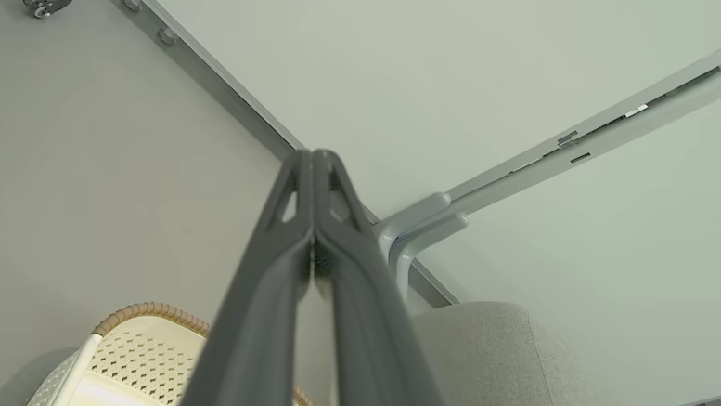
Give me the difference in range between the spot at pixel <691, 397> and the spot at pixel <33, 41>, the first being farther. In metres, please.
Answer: 0.793
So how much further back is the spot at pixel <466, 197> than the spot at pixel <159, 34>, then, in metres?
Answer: 0.178
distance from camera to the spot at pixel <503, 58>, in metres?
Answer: 0.756
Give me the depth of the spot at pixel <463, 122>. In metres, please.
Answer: 0.842
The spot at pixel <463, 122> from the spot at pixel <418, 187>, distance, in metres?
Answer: 0.170
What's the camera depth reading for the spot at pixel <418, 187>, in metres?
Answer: 0.949
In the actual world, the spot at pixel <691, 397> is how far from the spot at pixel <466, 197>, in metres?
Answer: 0.935
